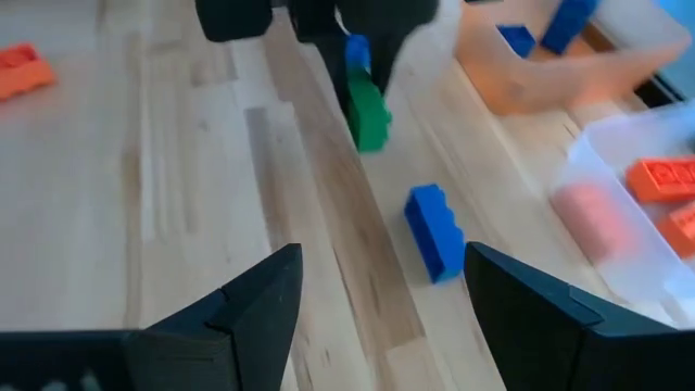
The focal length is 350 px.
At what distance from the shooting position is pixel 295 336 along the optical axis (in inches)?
8.89

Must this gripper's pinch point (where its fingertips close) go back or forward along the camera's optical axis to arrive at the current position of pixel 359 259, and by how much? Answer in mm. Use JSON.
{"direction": "forward", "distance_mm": 147}

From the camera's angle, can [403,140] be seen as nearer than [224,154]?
No

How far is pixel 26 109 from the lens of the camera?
30.0 cm

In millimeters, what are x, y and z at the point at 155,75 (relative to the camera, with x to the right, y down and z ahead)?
(-190, -116, 334)

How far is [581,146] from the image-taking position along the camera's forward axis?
0.250 metres

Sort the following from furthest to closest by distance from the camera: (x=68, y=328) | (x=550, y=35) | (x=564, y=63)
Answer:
1. (x=550, y=35)
2. (x=564, y=63)
3. (x=68, y=328)

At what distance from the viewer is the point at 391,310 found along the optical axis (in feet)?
0.786

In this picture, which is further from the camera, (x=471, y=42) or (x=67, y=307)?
(x=471, y=42)

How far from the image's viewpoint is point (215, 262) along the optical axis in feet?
0.808

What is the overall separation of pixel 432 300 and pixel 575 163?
0.147 metres

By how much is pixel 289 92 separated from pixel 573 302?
31.2 cm

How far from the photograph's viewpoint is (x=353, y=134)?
27.8 cm

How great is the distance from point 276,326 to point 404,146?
252 millimetres

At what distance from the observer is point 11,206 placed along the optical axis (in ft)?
0.834

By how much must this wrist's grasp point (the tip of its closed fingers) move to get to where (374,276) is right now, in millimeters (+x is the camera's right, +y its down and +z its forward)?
(3, 38, 141)

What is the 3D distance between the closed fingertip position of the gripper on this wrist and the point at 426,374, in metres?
0.150

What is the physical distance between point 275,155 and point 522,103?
0.763 ft

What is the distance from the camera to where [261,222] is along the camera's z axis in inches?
10.43

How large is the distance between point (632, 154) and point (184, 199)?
39.1 centimetres

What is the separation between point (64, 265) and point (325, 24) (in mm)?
235

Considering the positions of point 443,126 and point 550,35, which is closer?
point 443,126

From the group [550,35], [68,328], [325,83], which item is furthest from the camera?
[550,35]

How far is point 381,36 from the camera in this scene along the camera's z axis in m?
0.229

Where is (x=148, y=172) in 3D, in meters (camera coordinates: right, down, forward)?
(-0.165, -0.019, 0.279)

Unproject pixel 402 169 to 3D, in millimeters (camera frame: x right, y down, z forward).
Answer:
(40, -23, 300)

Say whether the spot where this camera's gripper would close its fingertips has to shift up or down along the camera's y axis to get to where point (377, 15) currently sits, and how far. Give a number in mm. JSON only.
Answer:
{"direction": "up", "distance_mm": 128}
